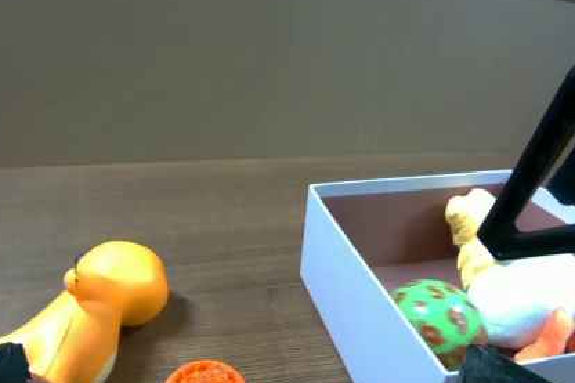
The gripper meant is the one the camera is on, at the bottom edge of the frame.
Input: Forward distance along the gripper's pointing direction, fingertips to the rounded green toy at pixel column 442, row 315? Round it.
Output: around 15 cm
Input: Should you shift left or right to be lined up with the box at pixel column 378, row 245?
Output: right
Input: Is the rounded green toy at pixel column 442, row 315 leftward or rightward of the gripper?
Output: right
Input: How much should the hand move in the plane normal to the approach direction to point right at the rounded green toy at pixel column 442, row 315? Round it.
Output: right 12 cm, down 11 cm
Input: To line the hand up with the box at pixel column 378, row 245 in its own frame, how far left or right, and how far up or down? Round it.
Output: right 12 cm, down 14 cm
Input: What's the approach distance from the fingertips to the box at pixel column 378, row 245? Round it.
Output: around 28 cm
